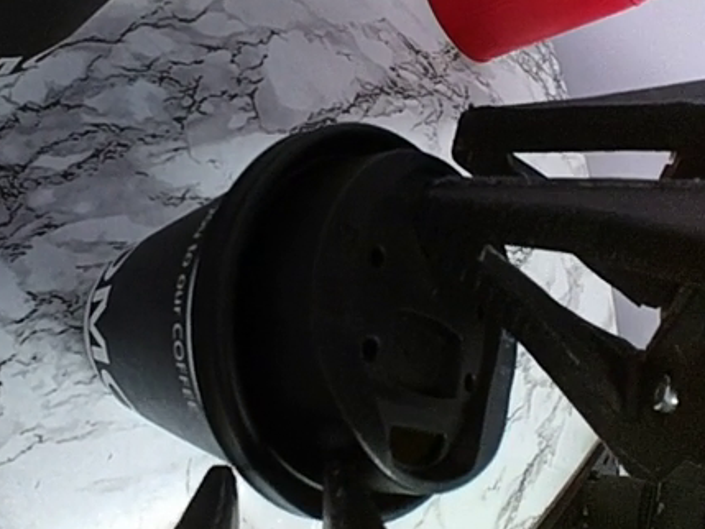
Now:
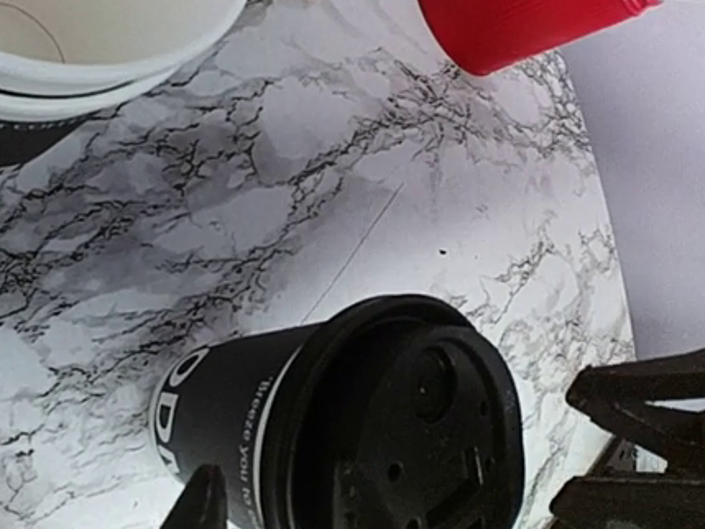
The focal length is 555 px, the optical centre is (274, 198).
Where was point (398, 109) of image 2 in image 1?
[399, 79]
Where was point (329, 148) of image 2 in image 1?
[331, 105]
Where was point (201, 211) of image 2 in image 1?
[200, 146]
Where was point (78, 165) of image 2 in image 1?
[77, 83]
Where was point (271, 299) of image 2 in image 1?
hidden
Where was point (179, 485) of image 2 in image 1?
[160, 439]
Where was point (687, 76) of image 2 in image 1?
hidden
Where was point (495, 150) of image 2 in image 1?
hidden
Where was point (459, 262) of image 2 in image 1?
hidden
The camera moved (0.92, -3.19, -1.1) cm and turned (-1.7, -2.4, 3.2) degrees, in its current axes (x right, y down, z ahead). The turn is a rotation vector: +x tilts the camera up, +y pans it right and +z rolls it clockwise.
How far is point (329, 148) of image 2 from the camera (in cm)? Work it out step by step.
In image 1: (331, 105)
Lens distortion: small
Without the rotation = (331, 105) rotated by (1.7, 2.4, -3.2) degrees = (349, 84)
Disparity in y = 84 − 148 = -64 px
Pixels from centre = 84 − 198 = -114 px
Depth = (focal length × move down − pixels from centre × move ahead) / disparity = (555 × (-3.19) − (-114) × (-1.1)) / (-64) = (-1770.45 − 125.4) / (-64) = -1895.85 / (-64) = 29.6 cm
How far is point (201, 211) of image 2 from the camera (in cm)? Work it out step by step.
In image 1: (200, 146)
Lens distortion: small
Without the rotation = (200, 146) rotated by (1.7, 2.4, -3.2) degrees = (220, 133)
Disparity in y = 133 − 211 = -78 px
Pixels from centre = 133 − 198 = -65 px
Depth = (focal length × move down − pixels from centre × move ahead) / disparity = (555 × (-3.19) − (-65) × (-1.1)) / (-78) = (-1770.45 − 71.5) / (-78) = -1841.95 / (-78) = 23.6 cm
